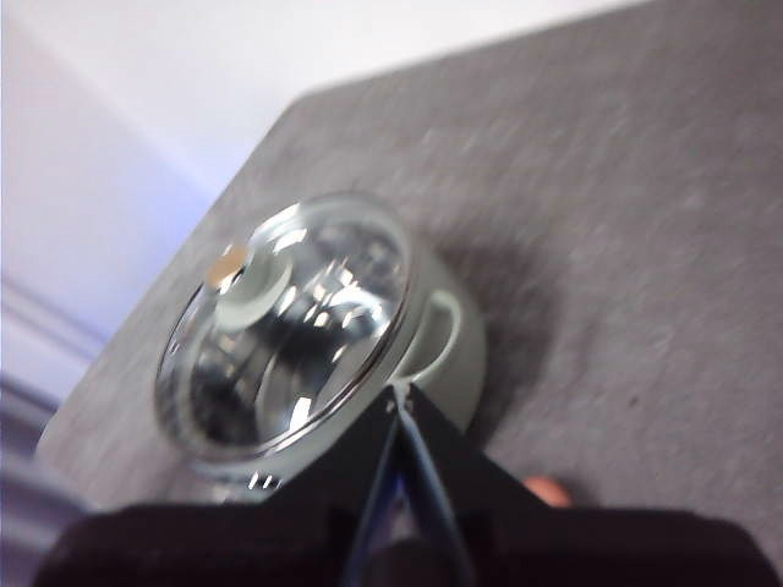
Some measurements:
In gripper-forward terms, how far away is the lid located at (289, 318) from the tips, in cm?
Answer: I'd say 34.0 centimetres.
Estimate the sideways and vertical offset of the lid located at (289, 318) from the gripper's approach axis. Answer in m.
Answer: Move 0.100 metres left and 0.130 metres down.
